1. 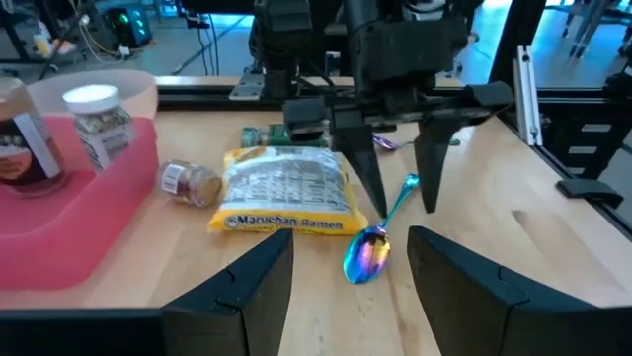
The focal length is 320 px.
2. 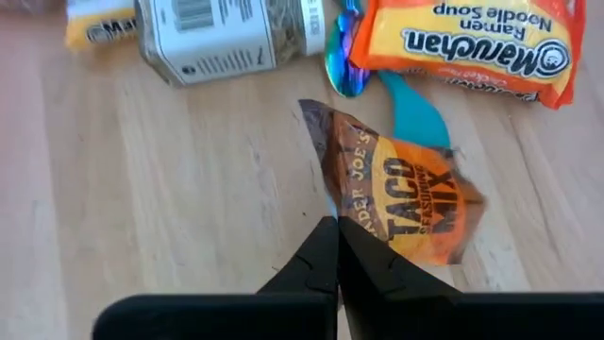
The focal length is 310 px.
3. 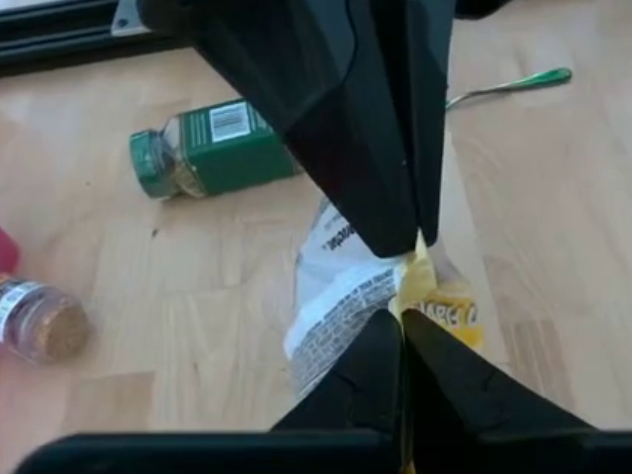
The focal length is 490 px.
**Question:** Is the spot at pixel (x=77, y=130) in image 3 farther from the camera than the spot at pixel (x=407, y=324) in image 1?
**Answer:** yes

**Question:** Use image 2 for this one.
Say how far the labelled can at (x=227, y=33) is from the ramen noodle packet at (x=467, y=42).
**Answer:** 13.9 centimeters

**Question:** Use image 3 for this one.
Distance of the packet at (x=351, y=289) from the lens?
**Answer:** 11.0 centimeters

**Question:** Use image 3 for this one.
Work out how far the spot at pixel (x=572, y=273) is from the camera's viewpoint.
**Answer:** 25.5 centimeters

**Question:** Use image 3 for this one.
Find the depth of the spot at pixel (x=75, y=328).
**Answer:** 28.2 centimeters

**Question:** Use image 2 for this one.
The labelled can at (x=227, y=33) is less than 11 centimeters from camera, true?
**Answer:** no

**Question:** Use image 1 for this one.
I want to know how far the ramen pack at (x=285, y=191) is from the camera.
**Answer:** 29.3 centimeters

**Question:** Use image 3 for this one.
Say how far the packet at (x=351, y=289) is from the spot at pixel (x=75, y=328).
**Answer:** 22.7 centimeters

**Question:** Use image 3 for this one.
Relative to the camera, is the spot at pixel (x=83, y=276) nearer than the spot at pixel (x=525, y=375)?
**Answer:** no

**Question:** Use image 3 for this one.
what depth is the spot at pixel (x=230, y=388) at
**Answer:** 25.7 centimeters

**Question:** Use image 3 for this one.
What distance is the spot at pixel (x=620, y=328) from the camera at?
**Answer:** 23.4 centimeters

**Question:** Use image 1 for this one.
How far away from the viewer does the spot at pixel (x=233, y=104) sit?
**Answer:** 52.8 centimeters

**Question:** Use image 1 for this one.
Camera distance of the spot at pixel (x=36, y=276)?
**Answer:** 23.6 centimeters

